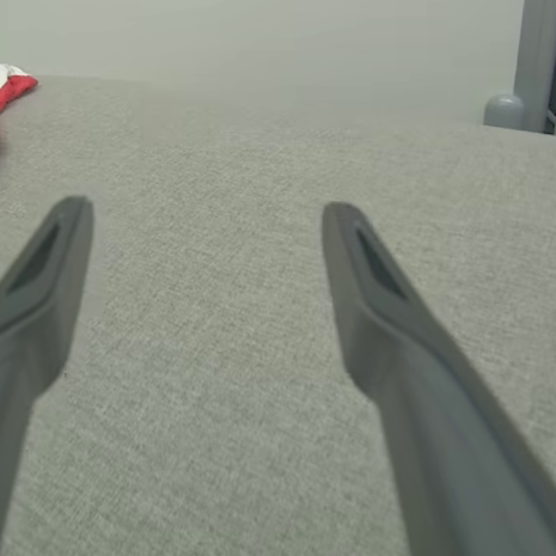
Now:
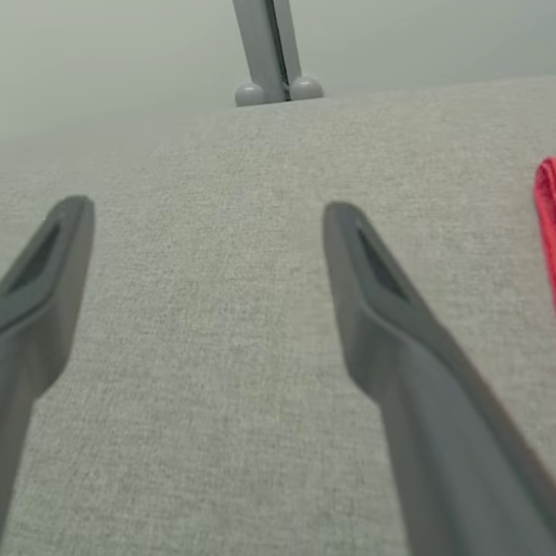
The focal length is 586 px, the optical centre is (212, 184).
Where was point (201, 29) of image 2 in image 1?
[473, 20]
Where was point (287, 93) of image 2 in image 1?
[552, 117]
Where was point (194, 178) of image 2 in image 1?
[530, 228]
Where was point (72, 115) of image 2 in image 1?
[289, 81]
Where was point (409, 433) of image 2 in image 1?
on the gripper
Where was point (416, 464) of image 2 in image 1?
on the gripper
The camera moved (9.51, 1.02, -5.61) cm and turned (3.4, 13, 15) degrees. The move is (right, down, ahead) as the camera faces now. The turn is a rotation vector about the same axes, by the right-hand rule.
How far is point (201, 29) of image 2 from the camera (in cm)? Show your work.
Match in image 1: (473, 20)
Lens distortion: small
Without the rotation = (473, 20) rotated by (-3.4, -13, -15) degrees = (283, 25)
Parallax in x = 283 - 201 = 82 px
Pixels from centre = 283 - 212 = 71 px
Depth = (focal length × move right - pixels from centre × move ahead) / parallax = (586 × 9.51 - 71 × (-5.61)) / 82 = (5572.86 - (-398.31)) / 82 = 5971.17 / 82 = 72.8 cm
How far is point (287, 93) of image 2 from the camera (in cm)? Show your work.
Match in image 1: (552, 117)
Lens distortion: small
Without the rotation = (552, 117) rotated by (-3.4, -13, -15) degrees = (371, 95)
Parallax in x = 371 - 287 = 84 px
Pixels from centre = 371 - 212 = 159 px
Depth = (focal length × move right - pixels from centre × move ahead) / parallax = (586 × 9.51 - 159 × (-5.61)) / 84 = (5572.86 - (-891.99)) / 84 = 6464.85 / 84 = 77.0 cm
